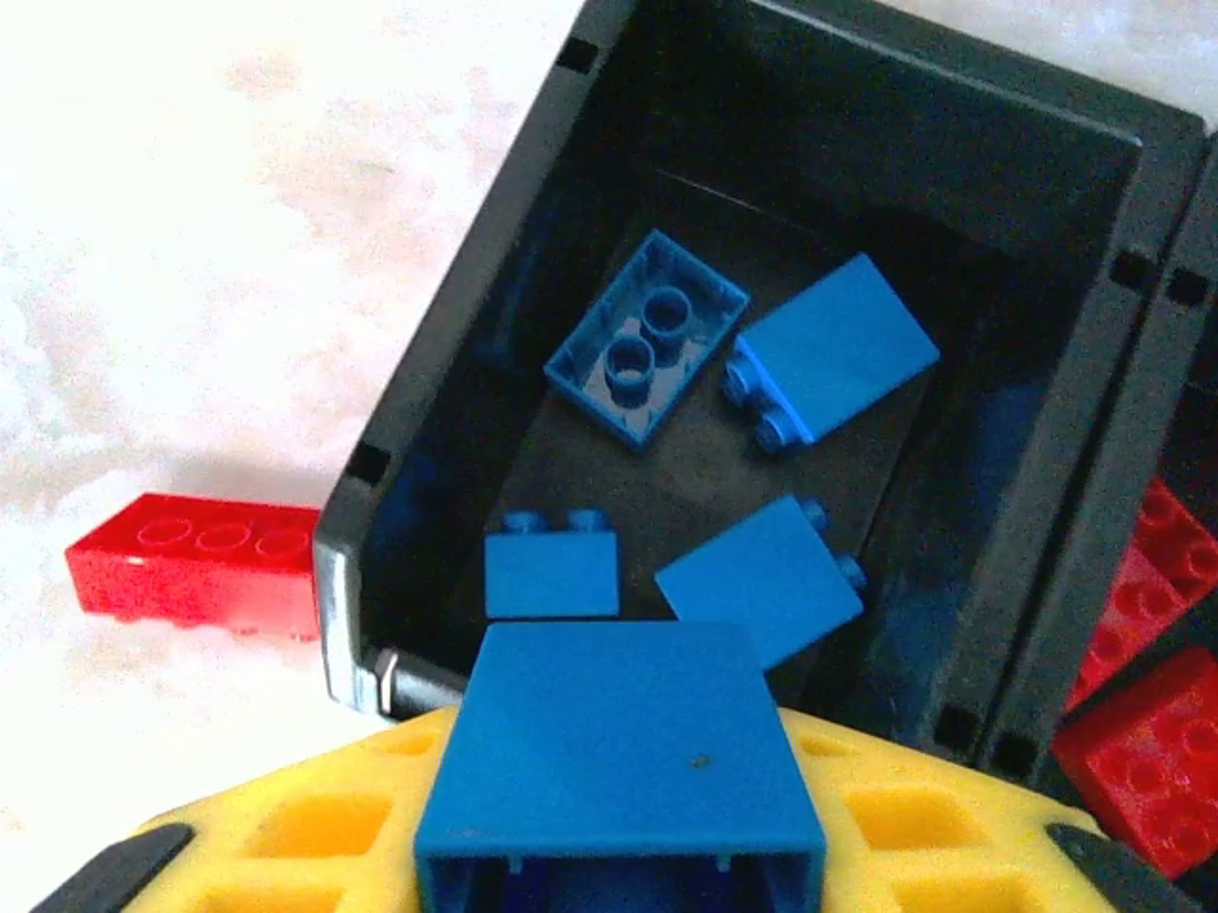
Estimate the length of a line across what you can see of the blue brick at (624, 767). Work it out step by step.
Real span: about 3.2 cm
Opposite edges: (440, 767), (796, 767)
Span in the image = 796 - 440 = 356 px
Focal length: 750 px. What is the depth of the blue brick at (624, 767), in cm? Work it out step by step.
Distance from the camera = focal length * real span / span in the image = 750 * 3.2 / 356 = 6.7 cm
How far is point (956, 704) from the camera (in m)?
0.126
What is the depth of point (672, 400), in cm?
19.0
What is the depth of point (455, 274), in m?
0.141
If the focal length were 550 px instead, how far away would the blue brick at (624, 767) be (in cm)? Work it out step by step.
Distance from the camera = focal length * real span / span in the image = 550 * 3.2 / 356 = 4.9 cm
